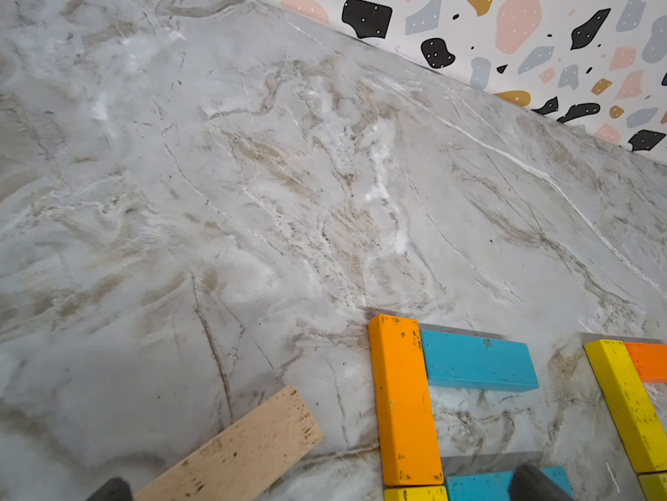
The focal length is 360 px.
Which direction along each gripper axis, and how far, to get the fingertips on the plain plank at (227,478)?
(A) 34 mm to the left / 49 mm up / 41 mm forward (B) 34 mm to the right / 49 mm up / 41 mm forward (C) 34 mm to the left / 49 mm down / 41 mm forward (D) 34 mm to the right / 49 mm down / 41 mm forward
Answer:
C
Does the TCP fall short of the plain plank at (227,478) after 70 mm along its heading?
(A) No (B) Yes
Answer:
A
